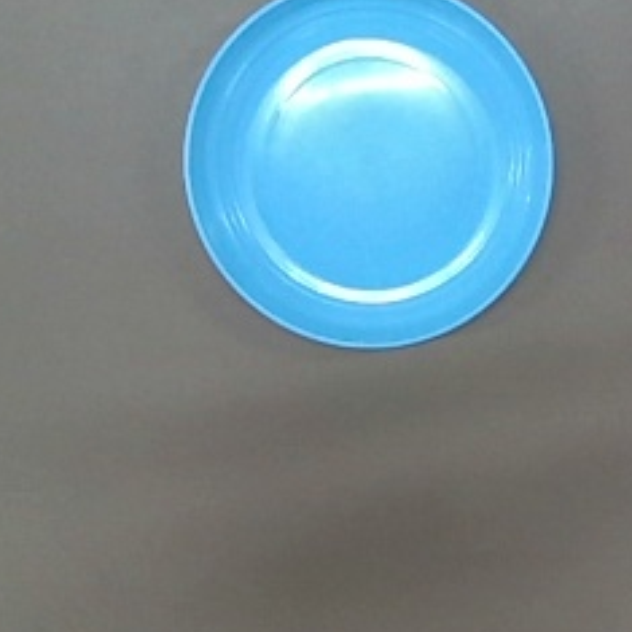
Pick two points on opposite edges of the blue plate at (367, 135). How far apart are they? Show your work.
Actual size ≈ 19.7 cm
Opposite edges: (186, 162), (552, 162)
Size in the image = 552 - 186 = 366 px
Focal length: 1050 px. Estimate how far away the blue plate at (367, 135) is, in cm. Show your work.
Distance from the camera = focal length * actual size / size in the image = 1050 * 19.7 / 366 = 56.5 cm
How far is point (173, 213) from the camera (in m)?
0.584
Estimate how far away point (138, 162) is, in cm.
57.8
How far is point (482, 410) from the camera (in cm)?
61.1
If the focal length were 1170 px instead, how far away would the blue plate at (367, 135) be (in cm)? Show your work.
Distance from the camera = focal length * actual size / size in the image = 1170 * 19.7 / 366 = 63.0 cm
